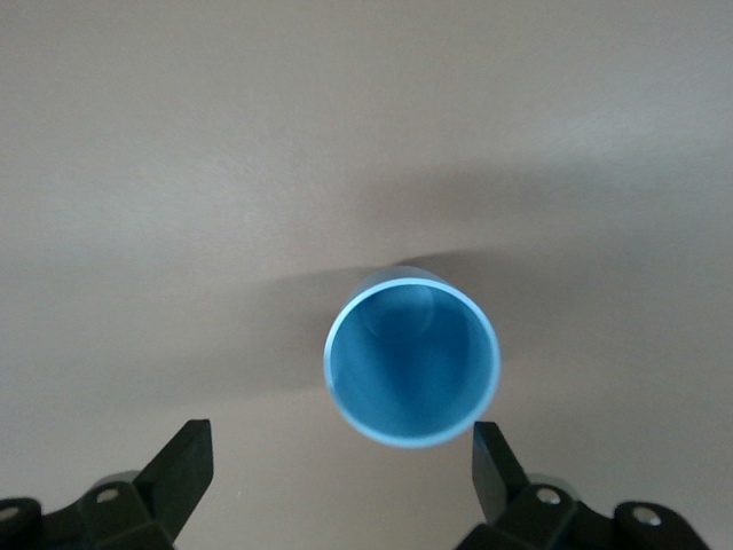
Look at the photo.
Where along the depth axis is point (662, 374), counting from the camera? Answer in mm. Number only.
303
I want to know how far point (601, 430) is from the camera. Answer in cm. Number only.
31.1
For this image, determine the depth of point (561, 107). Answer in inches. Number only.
10.6
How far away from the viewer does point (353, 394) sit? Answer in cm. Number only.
21.0
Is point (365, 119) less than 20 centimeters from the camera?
No
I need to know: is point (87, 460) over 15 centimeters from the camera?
Yes
